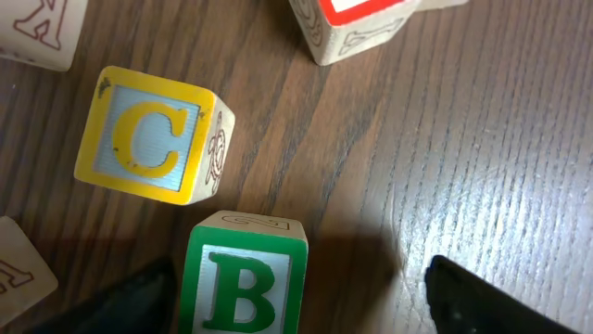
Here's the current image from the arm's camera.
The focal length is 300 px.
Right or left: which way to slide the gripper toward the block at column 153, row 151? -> left
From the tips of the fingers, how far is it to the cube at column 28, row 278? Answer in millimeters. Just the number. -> 84
